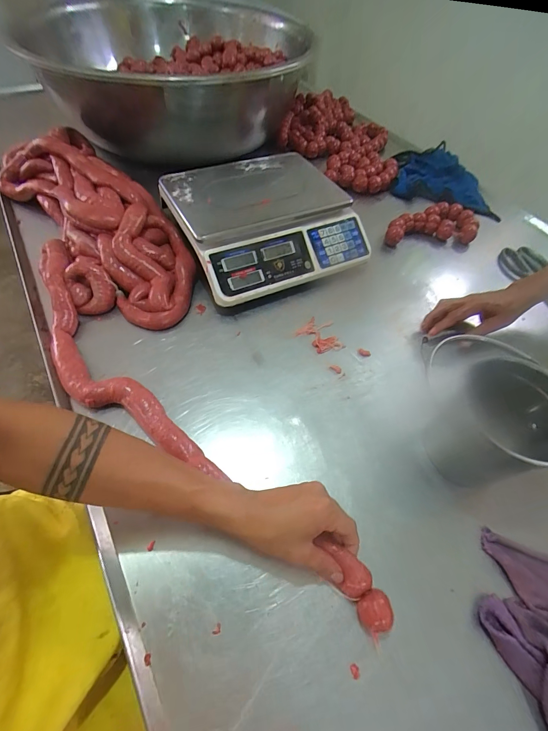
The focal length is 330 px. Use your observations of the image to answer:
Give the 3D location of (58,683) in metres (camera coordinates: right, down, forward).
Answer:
(-0.208, 0.308, 0.323)

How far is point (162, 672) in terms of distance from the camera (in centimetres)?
33.1

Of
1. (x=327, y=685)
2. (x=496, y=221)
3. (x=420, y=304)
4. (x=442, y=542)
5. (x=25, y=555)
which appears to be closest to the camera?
(x=327, y=685)

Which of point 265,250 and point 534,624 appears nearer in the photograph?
point 534,624

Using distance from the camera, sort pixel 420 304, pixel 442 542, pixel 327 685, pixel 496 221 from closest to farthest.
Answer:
1. pixel 327 685
2. pixel 442 542
3. pixel 420 304
4. pixel 496 221

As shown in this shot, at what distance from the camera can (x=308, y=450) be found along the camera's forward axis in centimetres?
47.0

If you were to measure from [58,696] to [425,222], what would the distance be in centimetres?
93.9

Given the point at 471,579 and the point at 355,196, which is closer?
the point at 471,579

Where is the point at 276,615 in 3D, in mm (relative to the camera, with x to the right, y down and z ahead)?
(3, 270, 361)

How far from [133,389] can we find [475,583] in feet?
1.63

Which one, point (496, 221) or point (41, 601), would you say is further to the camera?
point (496, 221)

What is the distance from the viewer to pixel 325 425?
0.49 metres

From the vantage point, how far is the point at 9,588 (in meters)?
0.32

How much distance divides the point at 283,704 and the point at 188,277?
1.910 feet

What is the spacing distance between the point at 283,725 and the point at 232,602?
0.11 meters

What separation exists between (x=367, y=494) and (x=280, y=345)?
0.869 ft

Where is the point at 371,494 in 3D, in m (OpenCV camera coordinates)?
(0.130, 0.171, 0.443)

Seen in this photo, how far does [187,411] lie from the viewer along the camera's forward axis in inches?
19.39

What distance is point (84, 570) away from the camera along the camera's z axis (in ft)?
1.28

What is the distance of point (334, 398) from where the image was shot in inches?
20.35

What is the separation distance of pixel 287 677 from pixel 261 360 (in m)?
0.39

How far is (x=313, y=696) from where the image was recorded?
1.073 feet

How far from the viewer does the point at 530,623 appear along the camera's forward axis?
0.36 meters
